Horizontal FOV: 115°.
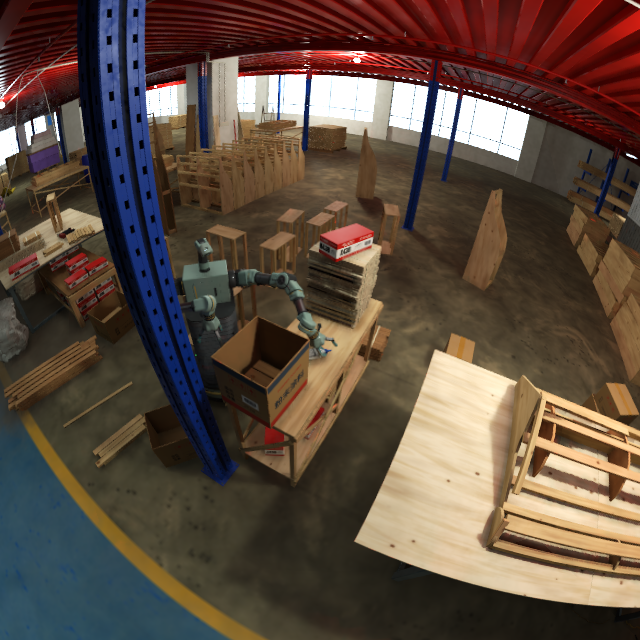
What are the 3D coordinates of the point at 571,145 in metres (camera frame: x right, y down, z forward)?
(10.711, -7.432, 9.184)

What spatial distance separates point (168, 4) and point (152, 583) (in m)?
4.229

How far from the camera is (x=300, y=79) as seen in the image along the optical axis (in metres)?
13.286

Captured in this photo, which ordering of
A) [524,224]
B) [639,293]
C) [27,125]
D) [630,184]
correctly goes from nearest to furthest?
[639,293] → [524,224] → [630,184] → [27,125]

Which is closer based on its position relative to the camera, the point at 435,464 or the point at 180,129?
the point at 435,464

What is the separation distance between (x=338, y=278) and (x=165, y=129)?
11.662 metres

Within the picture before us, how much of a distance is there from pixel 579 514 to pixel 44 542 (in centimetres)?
325.9

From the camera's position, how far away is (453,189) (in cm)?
753.0

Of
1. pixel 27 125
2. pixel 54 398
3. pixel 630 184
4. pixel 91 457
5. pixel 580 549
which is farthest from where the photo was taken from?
pixel 27 125

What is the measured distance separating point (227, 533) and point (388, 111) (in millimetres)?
15773

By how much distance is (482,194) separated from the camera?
25.088 feet

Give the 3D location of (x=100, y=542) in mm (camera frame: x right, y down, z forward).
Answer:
(-1420, 1439, 1364)

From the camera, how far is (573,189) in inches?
400.95

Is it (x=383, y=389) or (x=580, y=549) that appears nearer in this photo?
(x=580, y=549)

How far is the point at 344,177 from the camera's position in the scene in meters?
7.202

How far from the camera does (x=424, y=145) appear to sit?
4101mm

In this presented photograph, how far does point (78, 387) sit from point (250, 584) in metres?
2.176

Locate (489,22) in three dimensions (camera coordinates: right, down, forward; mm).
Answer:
(1374, -2412, 1517)

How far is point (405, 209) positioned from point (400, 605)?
19.744ft

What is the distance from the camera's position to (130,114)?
590 mm

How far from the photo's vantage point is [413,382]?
2.627 m

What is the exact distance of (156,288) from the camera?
3.104 ft

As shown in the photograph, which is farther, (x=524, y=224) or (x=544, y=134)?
(x=544, y=134)
